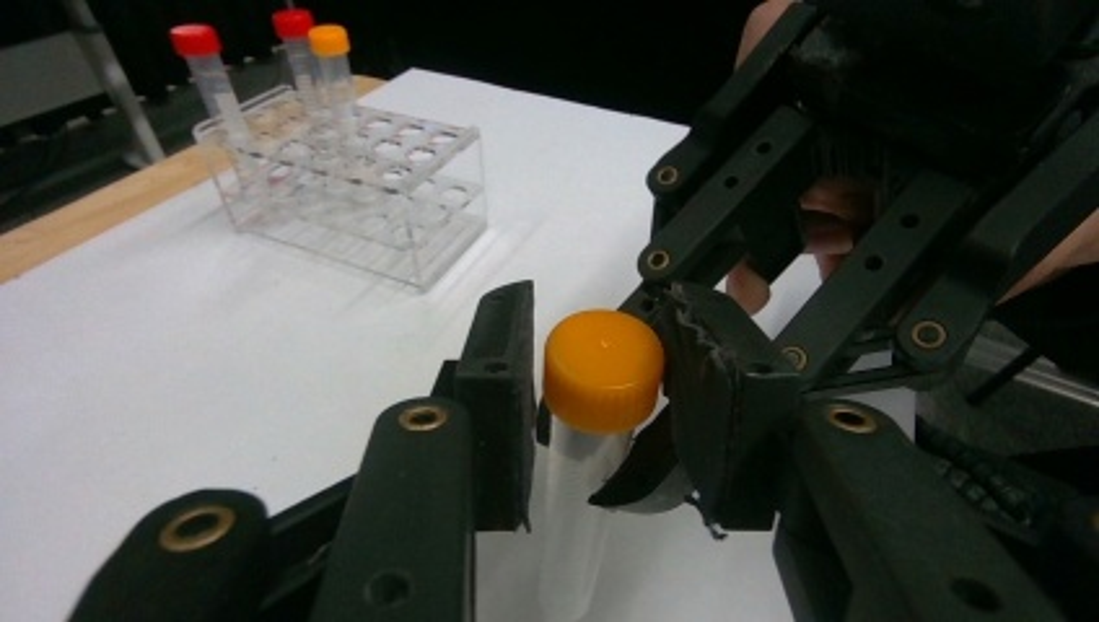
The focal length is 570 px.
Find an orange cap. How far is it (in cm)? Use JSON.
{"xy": [605, 353], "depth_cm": 9.1}
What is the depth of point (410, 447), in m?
0.065
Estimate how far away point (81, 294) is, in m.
0.336
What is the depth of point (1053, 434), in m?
1.062
